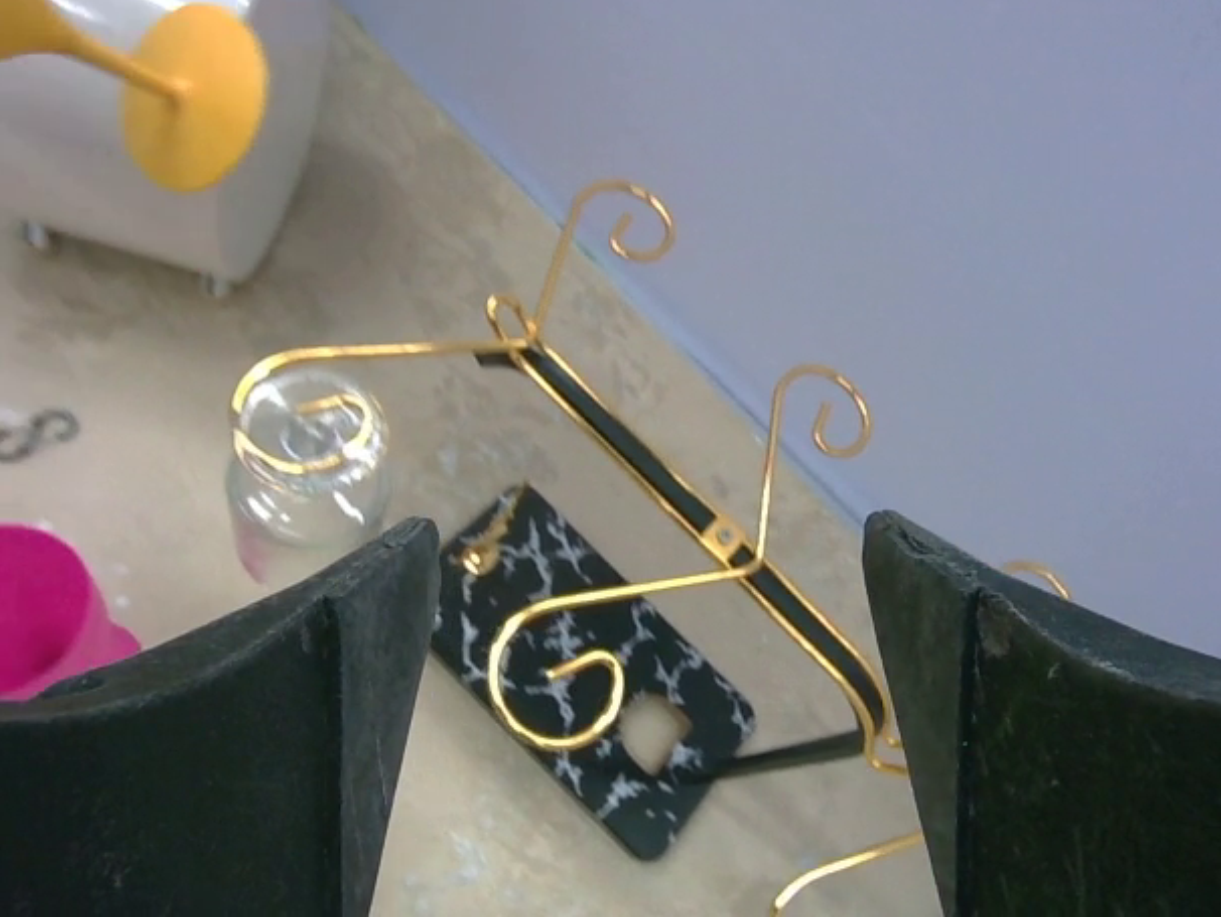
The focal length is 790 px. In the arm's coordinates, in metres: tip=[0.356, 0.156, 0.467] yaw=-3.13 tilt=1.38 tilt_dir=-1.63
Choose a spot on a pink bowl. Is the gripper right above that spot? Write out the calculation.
Pink bowl: pixel (51, 609)
Going straight down, the gripper lands at: (410, 758)
Error right in the picture ≈ -0.200 m
Error up in the picture ≈ 0.056 m
Picture right, in the arm's axes = (cos(yaw), sin(yaw)) = (cos(-3.13), sin(-3.13)) = (-1.000, -0.012)
Picture up, in the arm's axes = (-sin(yaw), cos(yaw)) = (0.012, -1.000)
Move = error right × picture right + error up × picture up = -0.200 × (-1.000, -0.012) + 0.056 × (0.012, -1.000) = (0.201, -0.054) m
Goal = tip + move = (0.356, 0.156) + (0.201, -0.054) = (0.557, 0.102) m
Length of the move = √(0.201² + (-0.054)²) = 0.208 m
Lined up (within 0.02 m)? 0.208 ≥ 0.02, so no
